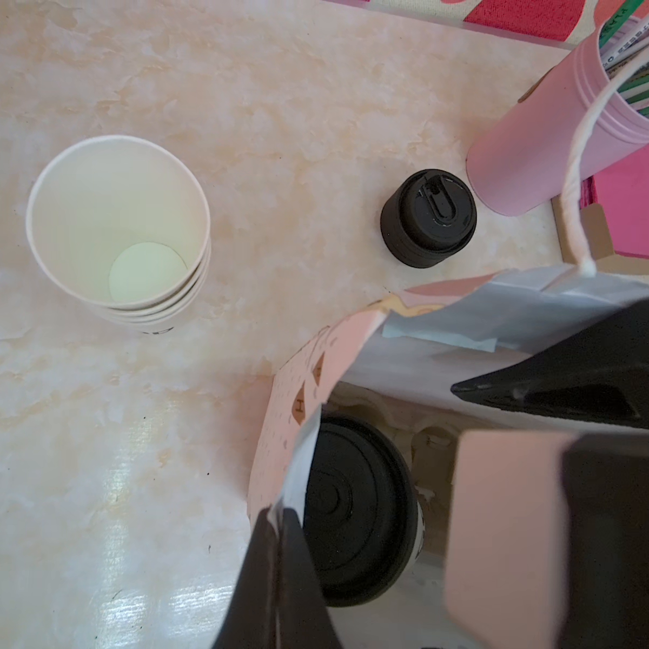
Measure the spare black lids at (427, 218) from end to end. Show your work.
Actual size ≈ 8.7 cm
Edge pixels: (396, 190), (461, 249)
Size in pixels = √((461 - 396)² + (249 - 190)²) = 88 px
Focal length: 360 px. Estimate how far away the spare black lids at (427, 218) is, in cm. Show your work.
Depth = focal length · actual size / size in pixels = 360 · 8.7 / 88 = 35.6 cm
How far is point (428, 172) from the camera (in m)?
0.366
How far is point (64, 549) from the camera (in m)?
0.284
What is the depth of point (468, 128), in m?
0.461
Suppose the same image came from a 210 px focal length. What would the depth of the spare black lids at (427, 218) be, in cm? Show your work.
Depth = focal length · actual size / size in pixels = 210 · 8.7 / 88 = 20.8 cm
